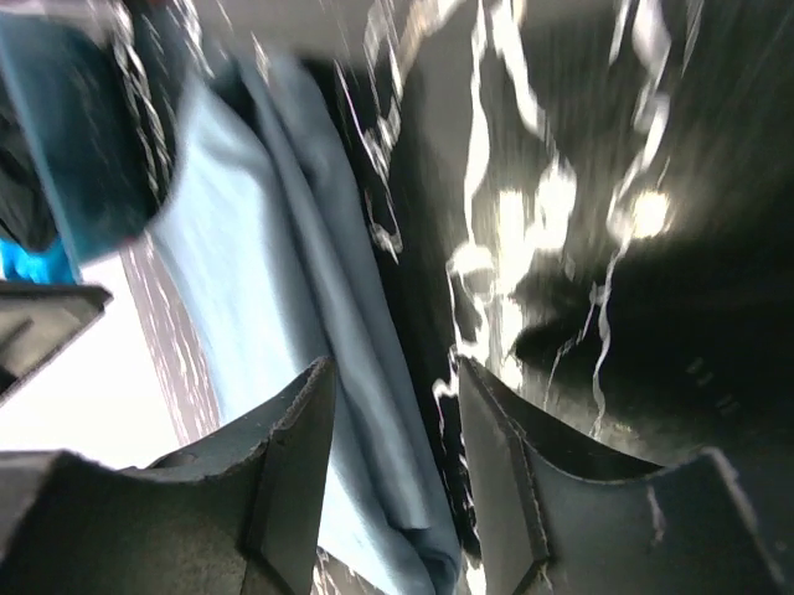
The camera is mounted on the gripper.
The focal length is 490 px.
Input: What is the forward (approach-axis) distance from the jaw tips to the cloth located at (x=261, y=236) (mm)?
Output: about 52mm
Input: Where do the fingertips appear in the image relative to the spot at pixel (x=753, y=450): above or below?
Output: above
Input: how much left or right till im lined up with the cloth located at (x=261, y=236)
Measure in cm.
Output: left: 4.9cm
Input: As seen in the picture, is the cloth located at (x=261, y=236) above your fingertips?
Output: yes
